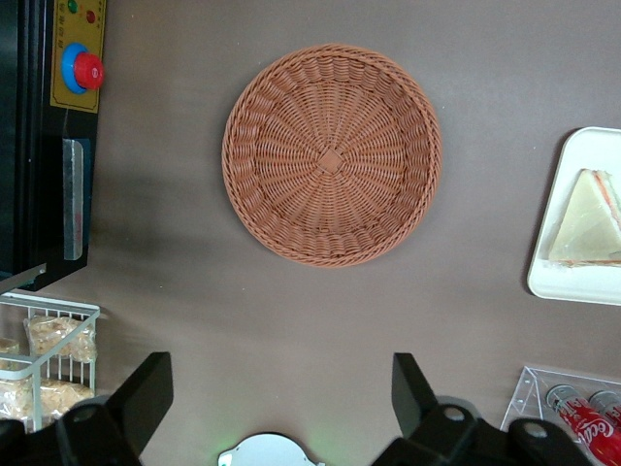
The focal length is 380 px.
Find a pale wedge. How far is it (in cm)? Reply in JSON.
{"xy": [586, 218], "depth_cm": 56.8}
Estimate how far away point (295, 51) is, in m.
0.476
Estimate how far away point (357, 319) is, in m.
0.626
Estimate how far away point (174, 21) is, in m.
0.509
